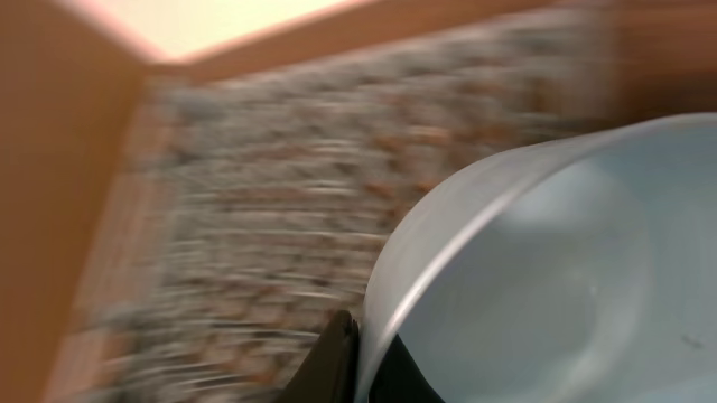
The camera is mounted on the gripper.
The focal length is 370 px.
260 millimeters — is pixel (167, 178) closer than that to the camera? (Y/N)

N

Estimate how far from the lens pixel (232, 108) is. Roughly is fine.

495 millimeters

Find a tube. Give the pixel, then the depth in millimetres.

No tube in view, so I can't say.

depth from camera for the pale blue bowl located at (560, 279)
Roughly is fine.

136 millimeters

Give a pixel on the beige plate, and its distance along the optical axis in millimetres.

There isn't a beige plate in this view.

